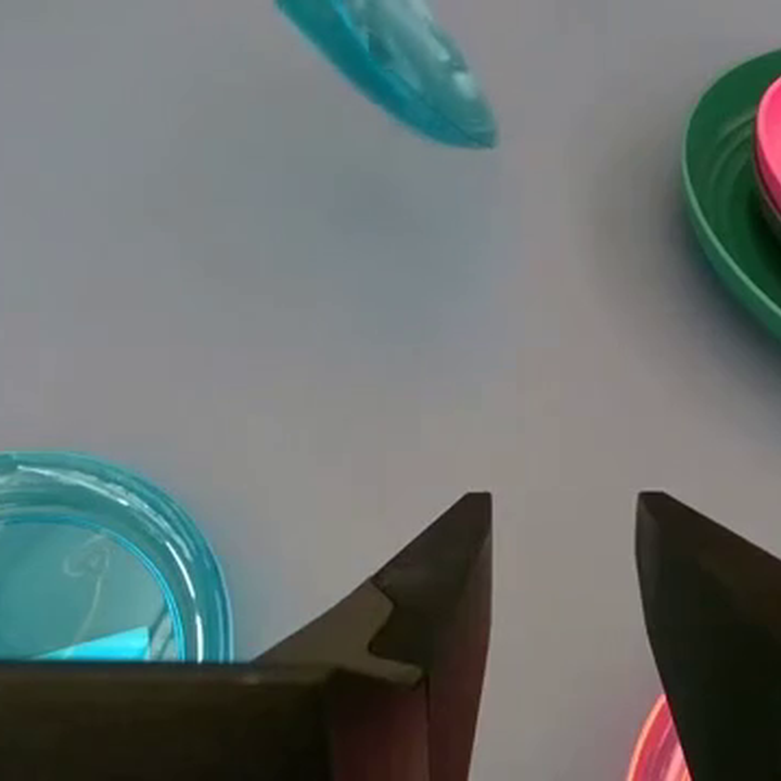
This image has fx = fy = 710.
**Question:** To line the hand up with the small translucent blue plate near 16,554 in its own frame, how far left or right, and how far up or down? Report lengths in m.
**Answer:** 0.164 meters to the left; 0.067 meters down

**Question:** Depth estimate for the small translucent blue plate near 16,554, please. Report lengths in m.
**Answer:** about 0.222 meters

